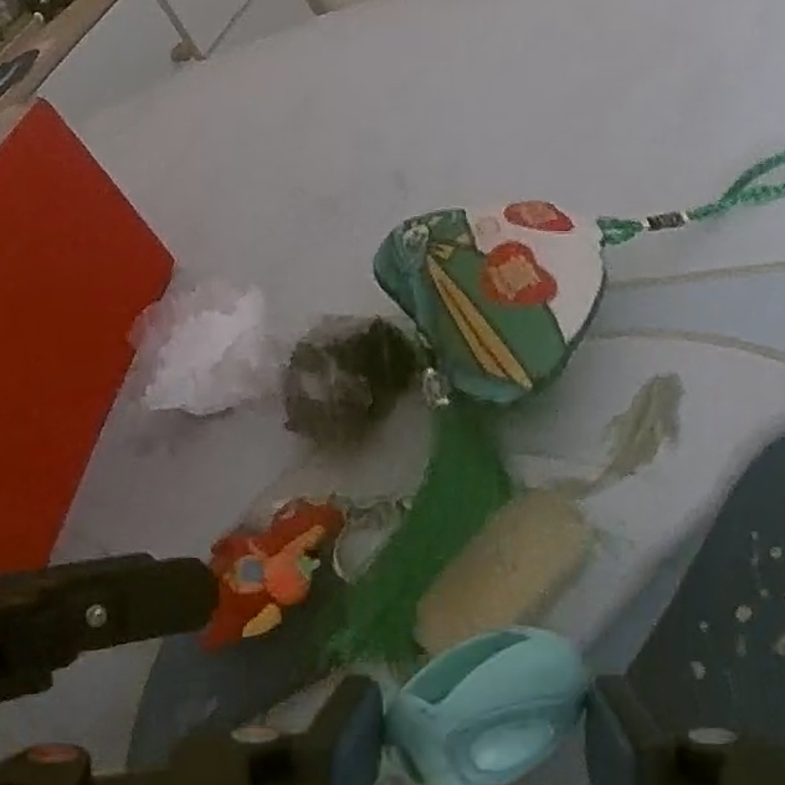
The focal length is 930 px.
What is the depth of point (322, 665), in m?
0.24
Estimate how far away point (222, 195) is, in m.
0.44
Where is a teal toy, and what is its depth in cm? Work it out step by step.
Position in the image: (497, 701)
Edge pixels: (447, 651), (534, 766)
Apparent size = √((534 − 447)² + (766 − 651)²) = 144 px
Actual size ≈ 2.1 cm
Distance from the camera = focal length × actual size / apparent size = 930 × 2.1 / 144 = 13.6 cm
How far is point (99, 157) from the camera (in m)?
0.56
